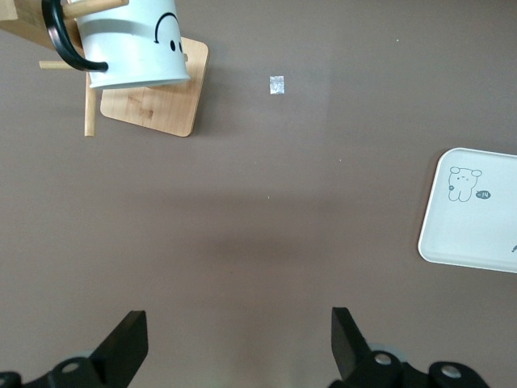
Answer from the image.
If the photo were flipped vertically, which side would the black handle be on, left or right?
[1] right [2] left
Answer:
[2] left
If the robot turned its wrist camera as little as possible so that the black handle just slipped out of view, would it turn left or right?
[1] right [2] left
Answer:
[1] right
